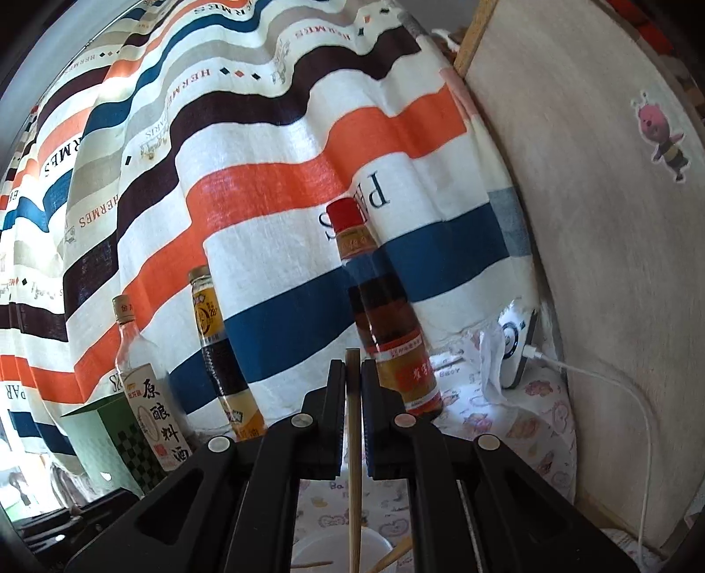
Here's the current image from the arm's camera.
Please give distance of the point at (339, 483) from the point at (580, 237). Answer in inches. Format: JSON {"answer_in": 12.0}
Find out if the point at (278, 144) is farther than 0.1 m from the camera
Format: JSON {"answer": true}
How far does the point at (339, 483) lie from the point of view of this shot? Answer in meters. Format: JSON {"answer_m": 0.219}
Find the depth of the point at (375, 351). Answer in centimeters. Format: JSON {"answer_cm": 27.4}
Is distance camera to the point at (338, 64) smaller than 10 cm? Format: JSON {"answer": false}
